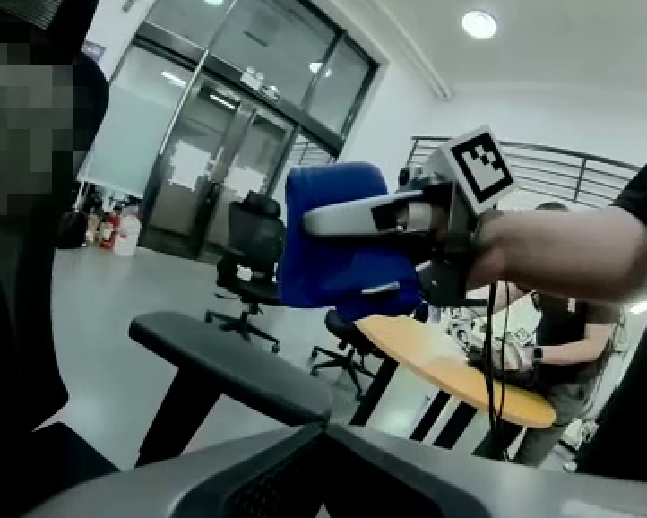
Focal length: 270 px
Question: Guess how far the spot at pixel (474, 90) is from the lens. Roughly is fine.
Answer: approximately 4.7m

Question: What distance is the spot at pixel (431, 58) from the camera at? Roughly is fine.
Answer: approximately 4.6m

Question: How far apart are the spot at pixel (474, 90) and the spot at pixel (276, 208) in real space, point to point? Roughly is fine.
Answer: approximately 5.0m

